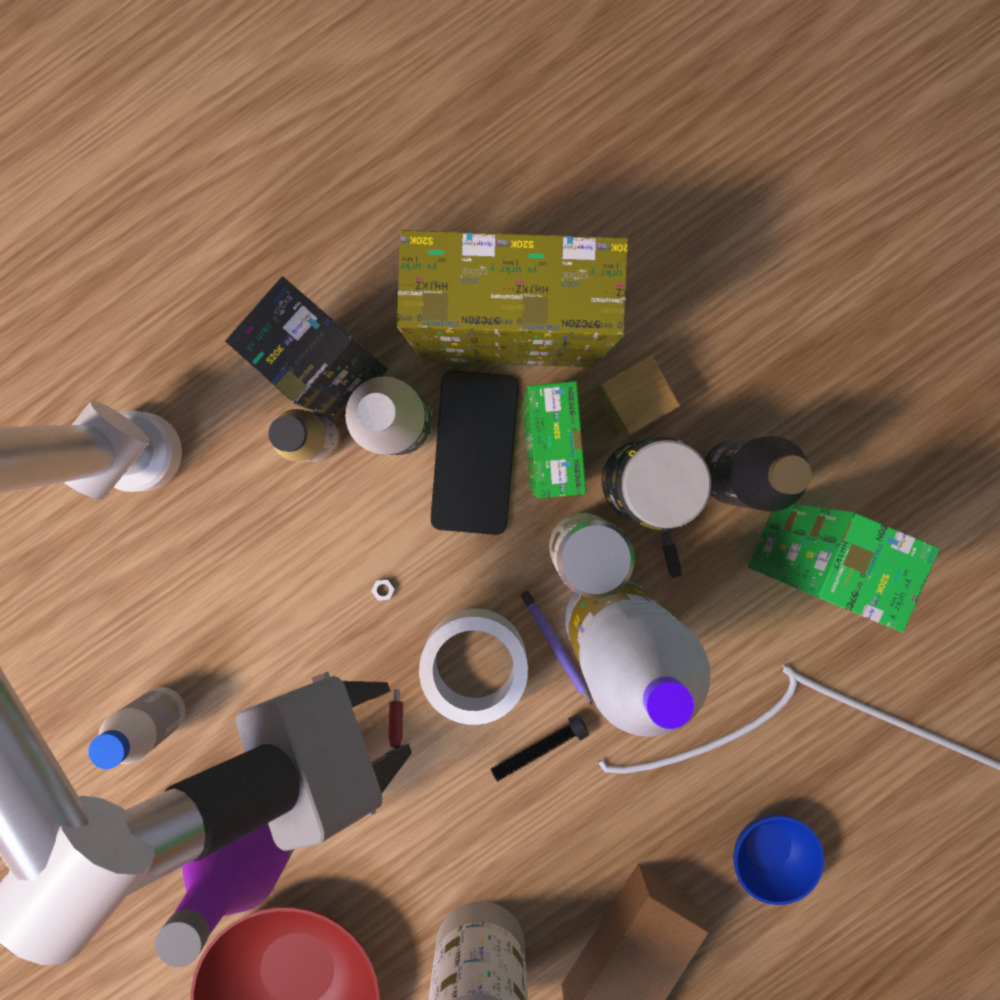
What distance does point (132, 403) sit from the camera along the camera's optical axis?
0.872m

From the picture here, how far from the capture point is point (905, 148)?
86.3 cm

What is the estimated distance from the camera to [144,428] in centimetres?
83.8

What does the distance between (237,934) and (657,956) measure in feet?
1.311

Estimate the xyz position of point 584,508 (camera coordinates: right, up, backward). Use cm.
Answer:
(8.2, -0.8, -87.7)

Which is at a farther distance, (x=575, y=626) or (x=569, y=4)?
(x=569, y=4)

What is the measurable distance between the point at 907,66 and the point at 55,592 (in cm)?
96.6

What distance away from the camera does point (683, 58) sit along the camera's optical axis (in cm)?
85.9

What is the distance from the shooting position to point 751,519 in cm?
87.7

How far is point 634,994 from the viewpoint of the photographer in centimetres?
82.7

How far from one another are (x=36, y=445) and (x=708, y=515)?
1.919 feet

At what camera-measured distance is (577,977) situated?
2.850 feet

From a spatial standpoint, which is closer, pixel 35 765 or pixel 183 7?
pixel 35 765

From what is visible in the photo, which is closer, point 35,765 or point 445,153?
point 35,765

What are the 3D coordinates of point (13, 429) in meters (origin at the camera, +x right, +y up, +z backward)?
(-0.327, 0.047, -0.604)

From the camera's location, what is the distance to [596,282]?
64.6 centimetres

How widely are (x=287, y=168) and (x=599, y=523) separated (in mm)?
456
